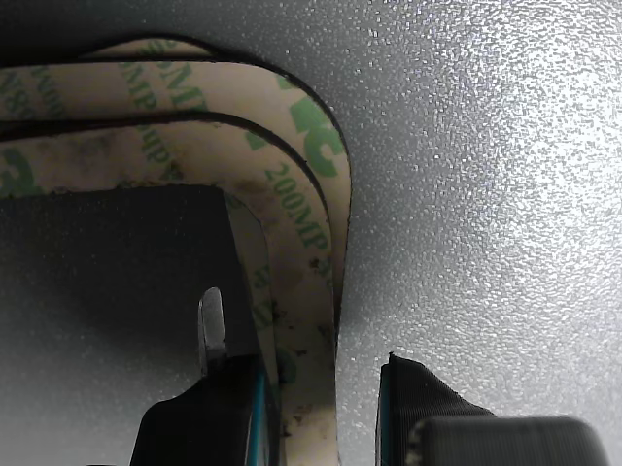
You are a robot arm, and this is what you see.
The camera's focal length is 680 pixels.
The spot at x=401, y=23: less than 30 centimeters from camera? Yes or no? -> Yes
